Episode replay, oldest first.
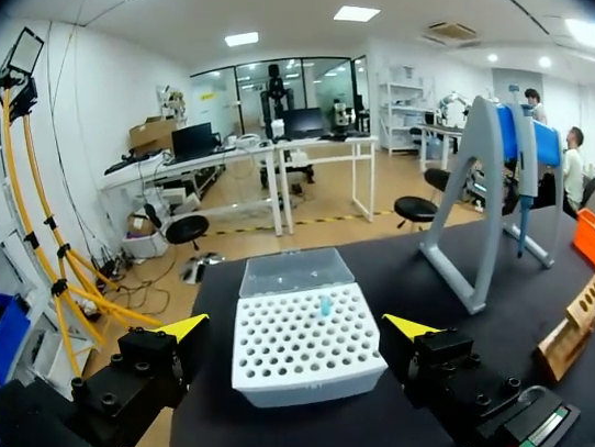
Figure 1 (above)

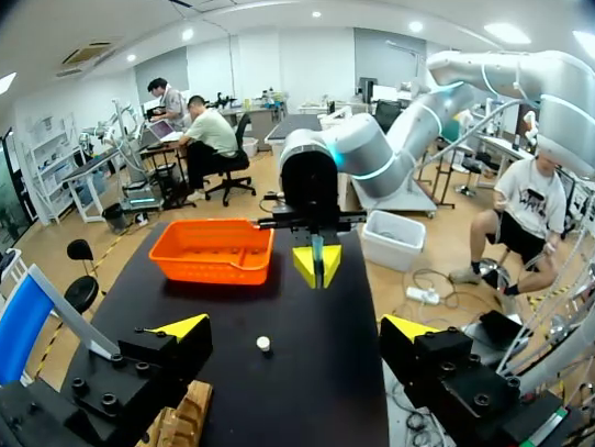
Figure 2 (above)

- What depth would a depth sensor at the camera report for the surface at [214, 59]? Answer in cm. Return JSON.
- {"value_cm": 406}
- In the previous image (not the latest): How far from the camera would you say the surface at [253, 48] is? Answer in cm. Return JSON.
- {"value_cm": 421}
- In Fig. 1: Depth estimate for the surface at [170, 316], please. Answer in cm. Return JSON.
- {"value_cm": 123}
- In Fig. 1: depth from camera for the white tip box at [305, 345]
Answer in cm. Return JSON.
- {"value_cm": 18}
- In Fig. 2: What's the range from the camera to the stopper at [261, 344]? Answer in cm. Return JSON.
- {"value_cm": 37}
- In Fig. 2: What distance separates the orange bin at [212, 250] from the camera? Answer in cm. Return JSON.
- {"value_cm": 61}
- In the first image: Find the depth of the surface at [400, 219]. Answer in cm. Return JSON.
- {"value_cm": 203}
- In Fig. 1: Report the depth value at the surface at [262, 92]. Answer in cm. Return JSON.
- {"value_cm": 267}
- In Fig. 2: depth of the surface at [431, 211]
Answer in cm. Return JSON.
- {"value_cm": 203}
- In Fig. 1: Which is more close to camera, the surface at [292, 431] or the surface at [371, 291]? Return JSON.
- {"value": "surface at [292, 431]"}
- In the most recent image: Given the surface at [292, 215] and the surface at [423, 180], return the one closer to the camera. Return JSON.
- {"value": "surface at [292, 215]"}
